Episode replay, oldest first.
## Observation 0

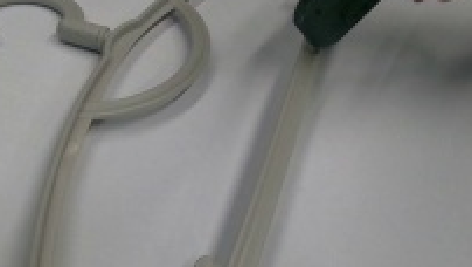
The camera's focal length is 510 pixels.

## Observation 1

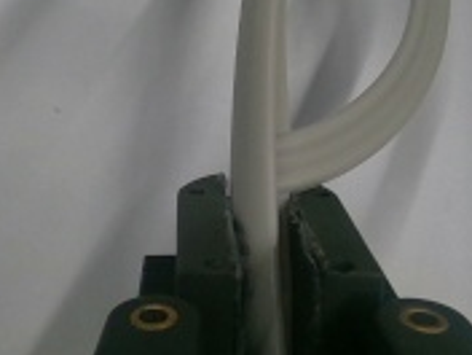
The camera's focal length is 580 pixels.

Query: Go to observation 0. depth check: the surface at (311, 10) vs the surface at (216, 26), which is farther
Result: Probably the surface at (216, 26).
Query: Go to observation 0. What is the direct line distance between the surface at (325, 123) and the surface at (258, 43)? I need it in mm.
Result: approx 72mm
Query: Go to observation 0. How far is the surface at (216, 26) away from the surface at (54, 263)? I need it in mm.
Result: Around 184mm, point to point.
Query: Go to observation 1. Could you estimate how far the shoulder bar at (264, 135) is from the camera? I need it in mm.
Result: About 87mm from the camera.
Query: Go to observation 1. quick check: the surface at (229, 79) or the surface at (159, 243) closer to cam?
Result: The surface at (159, 243) is in front.
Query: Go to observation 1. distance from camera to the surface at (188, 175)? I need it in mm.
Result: It's 146mm away.
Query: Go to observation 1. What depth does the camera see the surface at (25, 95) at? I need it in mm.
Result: Close to 151mm.
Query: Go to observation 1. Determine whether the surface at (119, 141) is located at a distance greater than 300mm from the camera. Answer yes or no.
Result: no
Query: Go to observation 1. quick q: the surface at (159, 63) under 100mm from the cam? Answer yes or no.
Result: no
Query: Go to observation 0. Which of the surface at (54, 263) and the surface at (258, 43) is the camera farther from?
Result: That's the surface at (258, 43).
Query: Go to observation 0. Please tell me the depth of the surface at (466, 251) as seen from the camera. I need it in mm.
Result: 227mm, roughly.
